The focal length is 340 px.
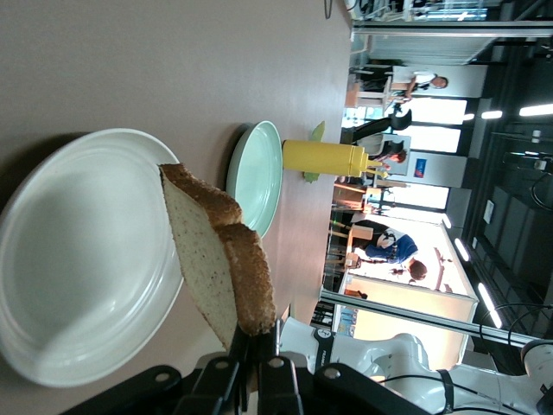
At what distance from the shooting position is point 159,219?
1.078 feet

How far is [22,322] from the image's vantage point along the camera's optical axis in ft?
0.709

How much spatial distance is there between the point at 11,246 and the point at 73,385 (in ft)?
0.377

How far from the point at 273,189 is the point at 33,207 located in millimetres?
461

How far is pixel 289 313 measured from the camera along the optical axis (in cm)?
104.5

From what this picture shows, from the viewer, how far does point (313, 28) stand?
79.8 centimetres

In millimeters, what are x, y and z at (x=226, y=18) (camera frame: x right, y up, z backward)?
(-66, 242, -418)

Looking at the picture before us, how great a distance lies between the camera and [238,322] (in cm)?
14.8

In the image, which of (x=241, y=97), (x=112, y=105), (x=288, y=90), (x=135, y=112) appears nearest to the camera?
(x=112, y=105)

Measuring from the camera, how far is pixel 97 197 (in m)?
0.258

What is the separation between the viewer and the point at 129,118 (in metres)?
0.290

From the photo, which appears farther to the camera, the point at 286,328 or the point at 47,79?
the point at 286,328

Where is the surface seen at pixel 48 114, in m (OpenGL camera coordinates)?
(-0.154, 0.065, -0.222)

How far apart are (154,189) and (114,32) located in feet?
0.440

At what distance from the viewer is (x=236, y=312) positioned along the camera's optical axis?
145 millimetres

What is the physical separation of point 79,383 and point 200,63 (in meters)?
0.330

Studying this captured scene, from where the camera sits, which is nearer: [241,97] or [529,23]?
[241,97]
